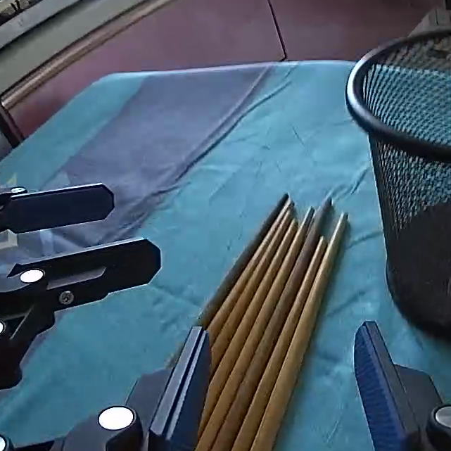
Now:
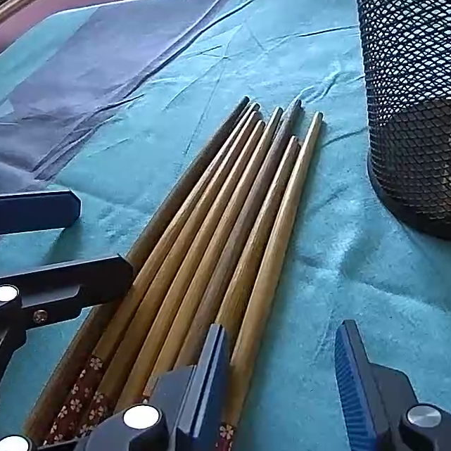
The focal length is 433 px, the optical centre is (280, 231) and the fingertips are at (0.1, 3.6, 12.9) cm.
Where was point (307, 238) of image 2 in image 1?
[327, 336]
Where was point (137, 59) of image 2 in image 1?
[184, 140]
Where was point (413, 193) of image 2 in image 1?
[421, 298]
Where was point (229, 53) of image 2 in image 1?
[268, 142]
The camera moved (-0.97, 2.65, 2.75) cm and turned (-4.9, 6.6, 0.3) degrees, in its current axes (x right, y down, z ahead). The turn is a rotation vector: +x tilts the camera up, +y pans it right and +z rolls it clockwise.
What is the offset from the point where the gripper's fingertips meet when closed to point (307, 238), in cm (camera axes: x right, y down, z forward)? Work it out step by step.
Same point in image 1: (327, 336)
Lens distortion: small
With the camera's turn undone = (327, 336) rotated by (4.9, -6.6, -0.3) degrees = (277, 297)
Shift in y = 297 - 238 = 59 px
Pixels from centre = 297 - 231 = 66 px
Depth = (focal length · move down - pixels from centre · move ahead) / shift = (433 · 2.65 - 66 · 2.75) / 59 = (1147.45 - 181.5) / 59 = 965.95 / 59 = 16.4 cm
Right of the camera = (x - centre x) · depth / focal length = (307 - 280) · 16.4 / 433 = 1.0 cm
Down from the camera = (y - centre y) · depth / focal length = (238 - 231) · 16.4 / 433 = 0.3 cm
Offset = (right, down, depth) - fingertips = (1.0, 0.3, 16.4) - (0.1, 3.6, 12.9) = (0.9, -3.3, 3.5) cm
Between the fingers? no
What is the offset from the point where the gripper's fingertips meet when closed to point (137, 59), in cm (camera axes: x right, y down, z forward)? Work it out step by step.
Same point in image 1: (184, 140)
Lens distortion: too large to triangulate
Depth by eye ≈ 28.0 cm
Right of the camera ≈ -10.2 cm
Down from the camera ≈ -12.3 cm
Offset = (right, down, depth) - fingertips = (-10.2, -12.3, 28.0) - (0.1, 3.6, 12.9) = (-10.3, -15.9, 15.1) cm
Between the fingers? no
